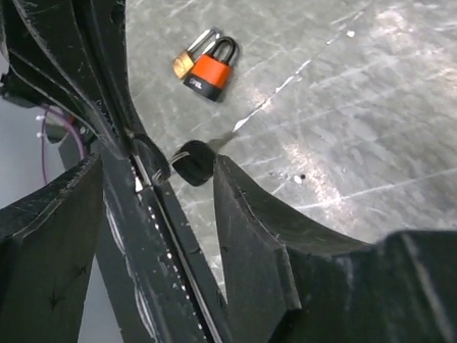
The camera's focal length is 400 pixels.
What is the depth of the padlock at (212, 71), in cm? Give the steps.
True size: about 7.1 cm
Endpoints: (199, 92), (233, 39)
Size in the image = sqrt((233 - 199)^2 + (92 - 39)^2) = 63 px
Depth = focal length * true size / size in the image = 400 * 7.1 / 63 = 45.1 cm
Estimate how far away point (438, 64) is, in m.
0.314
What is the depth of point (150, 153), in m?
0.187
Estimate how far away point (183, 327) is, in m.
0.424
